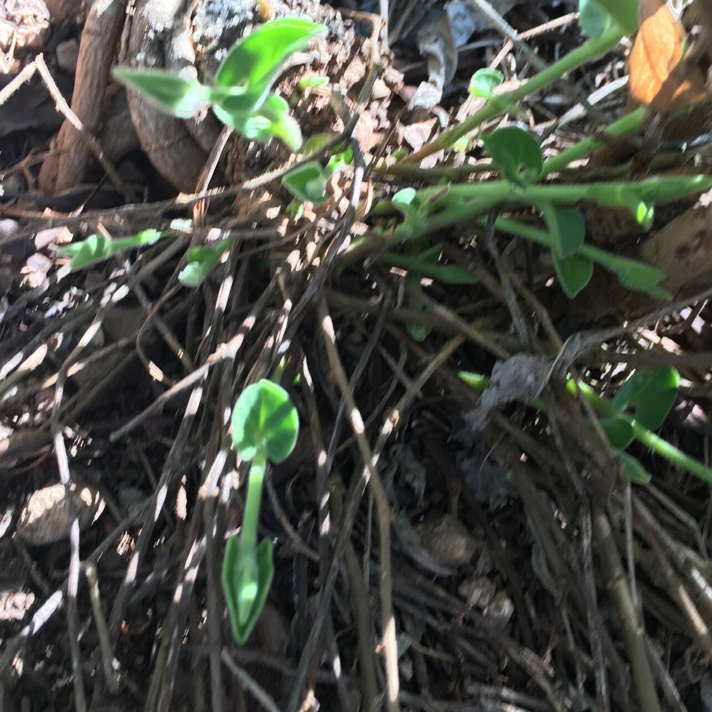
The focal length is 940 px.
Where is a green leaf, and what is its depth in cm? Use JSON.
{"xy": [262, 61], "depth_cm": 17.8}
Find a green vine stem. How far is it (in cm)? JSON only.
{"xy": [521, 92], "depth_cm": 21.8}
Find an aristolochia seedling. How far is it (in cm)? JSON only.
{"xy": [256, 447], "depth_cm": 18.7}
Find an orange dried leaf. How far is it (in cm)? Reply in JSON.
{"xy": [659, 53], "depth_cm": 18.9}
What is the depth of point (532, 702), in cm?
21.9
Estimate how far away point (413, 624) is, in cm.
22.9
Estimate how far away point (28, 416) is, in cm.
25.0
